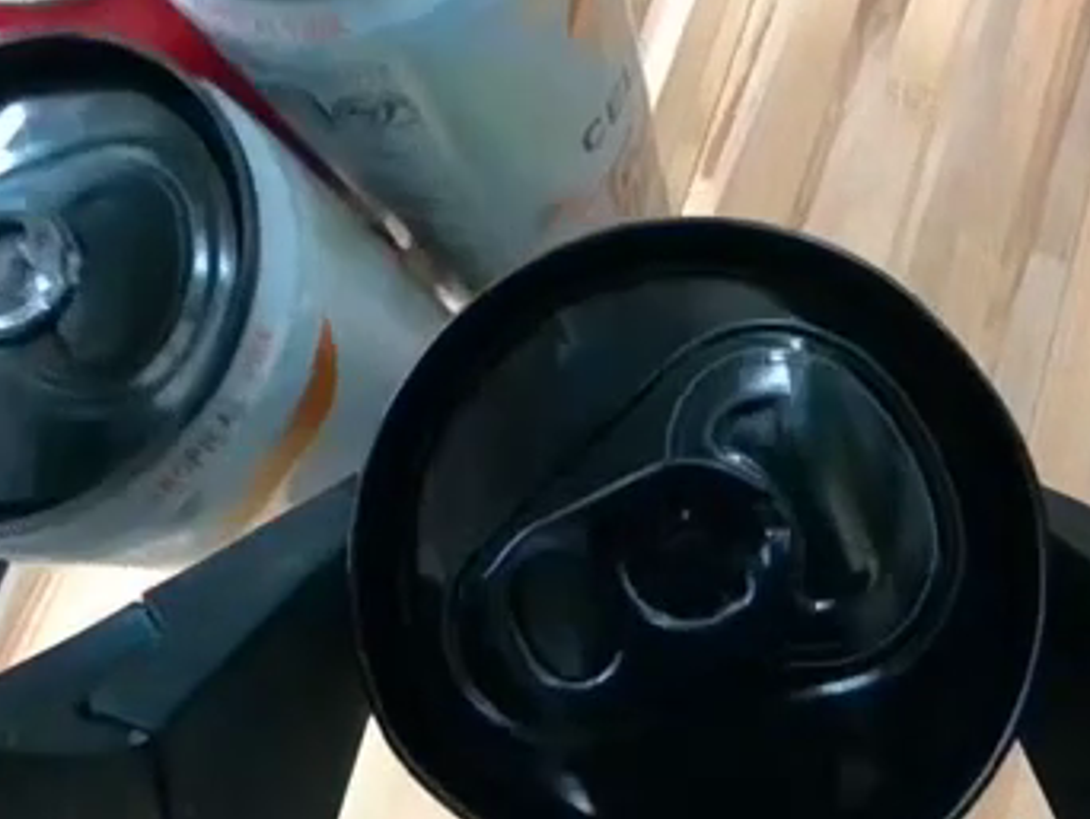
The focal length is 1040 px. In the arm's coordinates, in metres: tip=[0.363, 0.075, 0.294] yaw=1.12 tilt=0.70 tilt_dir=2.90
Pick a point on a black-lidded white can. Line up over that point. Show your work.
Black-lidded white can: pixel (100, 326)
Going straight down, the gripper lands at: (688, 519)
Error right in the image ≈ -0.054 m
Error up in the image ≈ 0.016 m
Image right, in the arm's axes = (cos(yaw), sin(yaw)) = (cos(1.12), sin(1.12)) = (0.436, 0.900)
Image up, in the arm's axes = (-sin(yaw), cos(yaw)) = (-0.900, 0.436)
Move = error right × image right + error up × image up = -0.054 × (0.436, 0.900) + 0.016 × (-0.900, 0.436) = (-0.038, -0.042) m
Goal = tip + move = (0.363, 0.075) + (-0.038, -0.042) = (0.325, 0.033) m
Distance to move = √((-0.038)² + (-0.042)²) = 0.057 m
Lined up already (within 0.02 m)? 0.057 ≥ 0.02, so no
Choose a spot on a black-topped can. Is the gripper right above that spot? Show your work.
Black-topped can: pixel (702, 527)
Going straight down, the gripper lands at: (688, 519)
Error right in the image ≈ 0.004 m
Error up in the image ≈ -0.005 m
Image right, in the arm's axes = (cos(yaw), sin(yaw)) = (cos(1.12), sin(1.12)) = (0.436, 0.900)
Image up, in the arm's axes = (-sin(yaw), cos(yaw)) = (-0.900, 0.436)
Move = error right × image right + error up × image up = 0.004 × (0.436, 0.900) + (-0.005) × (-0.900, 0.436) = (0.006, 0.001) m
Goal = tip + move = (0.363, 0.075) + (0.006, 0.001) = (0.369, 0.076) m
Distance to move = √(0.006² + 0.001²) = 0.006 m
Lined up (within 0.02 m)? 0.006 < 0.02, so yes
